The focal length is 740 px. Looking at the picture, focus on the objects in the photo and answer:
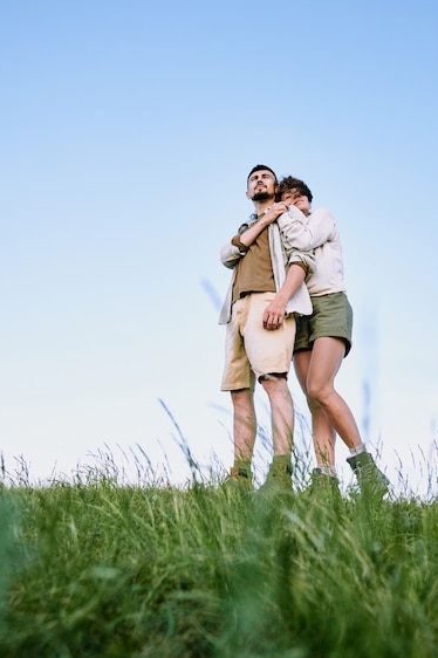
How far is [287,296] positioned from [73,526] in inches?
114

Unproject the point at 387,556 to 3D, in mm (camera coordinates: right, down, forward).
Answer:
(621, 842, 2741)

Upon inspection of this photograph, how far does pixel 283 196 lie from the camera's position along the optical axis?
6.30m

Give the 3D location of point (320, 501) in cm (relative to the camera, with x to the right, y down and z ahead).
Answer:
(42, 72, 310)

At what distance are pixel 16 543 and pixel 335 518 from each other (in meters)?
1.13

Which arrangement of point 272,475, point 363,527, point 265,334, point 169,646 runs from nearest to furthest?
point 169,646 → point 363,527 → point 272,475 → point 265,334

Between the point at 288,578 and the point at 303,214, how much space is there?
4.24 meters

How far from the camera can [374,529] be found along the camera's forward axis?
295 centimetres

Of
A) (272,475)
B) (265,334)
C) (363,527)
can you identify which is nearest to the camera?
(363,527)

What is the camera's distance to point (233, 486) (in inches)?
136

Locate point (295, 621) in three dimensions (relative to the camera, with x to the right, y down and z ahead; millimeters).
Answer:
(209, 796, 2024)

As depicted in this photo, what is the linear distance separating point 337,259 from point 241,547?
3.90 metres

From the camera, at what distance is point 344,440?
18.6 feet

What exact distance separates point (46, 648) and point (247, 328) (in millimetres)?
3700

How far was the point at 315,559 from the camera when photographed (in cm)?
243

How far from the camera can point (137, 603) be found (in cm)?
222

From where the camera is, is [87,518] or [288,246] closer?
[87,518]

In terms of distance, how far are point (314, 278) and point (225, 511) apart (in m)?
3.21

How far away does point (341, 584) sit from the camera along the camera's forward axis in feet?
6.90

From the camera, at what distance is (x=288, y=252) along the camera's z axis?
5.66 metres

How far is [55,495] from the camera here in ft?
14.9

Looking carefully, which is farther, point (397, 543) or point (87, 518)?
point (87, 518)

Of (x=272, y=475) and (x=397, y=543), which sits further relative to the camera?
(x=272, y=475)
